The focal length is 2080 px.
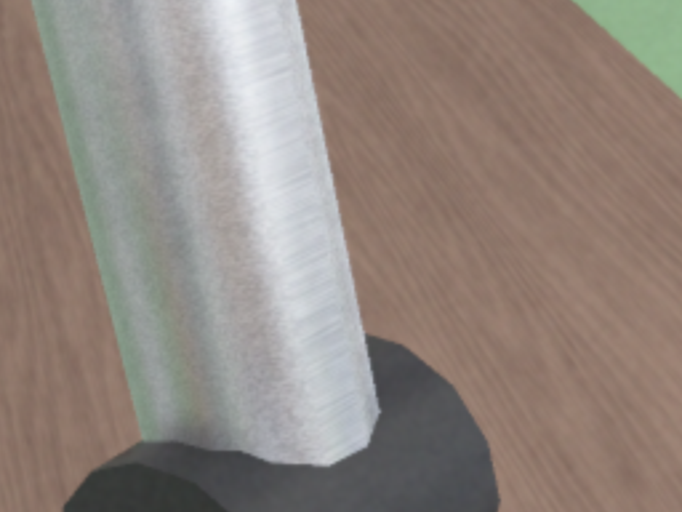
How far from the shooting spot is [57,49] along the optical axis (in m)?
0.664

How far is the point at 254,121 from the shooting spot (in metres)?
0.659

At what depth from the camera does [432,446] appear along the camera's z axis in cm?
72.7

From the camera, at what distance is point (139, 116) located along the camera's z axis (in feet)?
2.145

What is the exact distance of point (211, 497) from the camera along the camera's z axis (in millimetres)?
668

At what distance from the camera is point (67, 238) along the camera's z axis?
1.269 metres

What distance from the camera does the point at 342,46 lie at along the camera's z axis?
5.171ft
